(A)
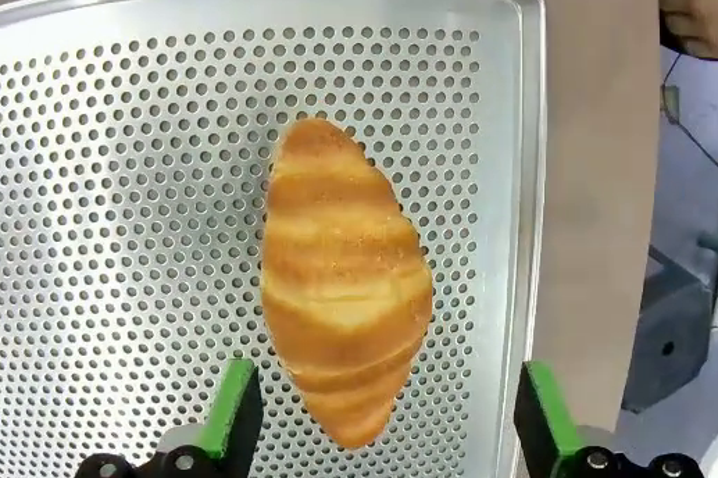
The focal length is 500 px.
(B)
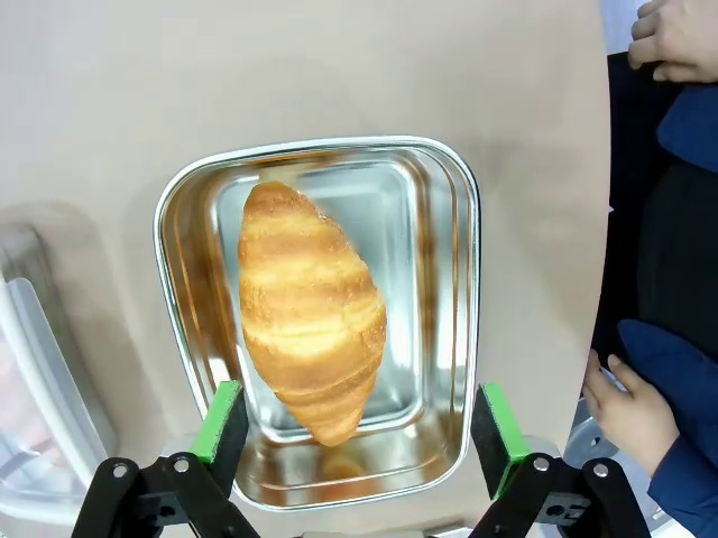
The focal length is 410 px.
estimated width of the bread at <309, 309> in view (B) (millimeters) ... 66
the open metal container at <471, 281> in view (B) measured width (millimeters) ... 127
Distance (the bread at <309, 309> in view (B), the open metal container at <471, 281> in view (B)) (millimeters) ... 69
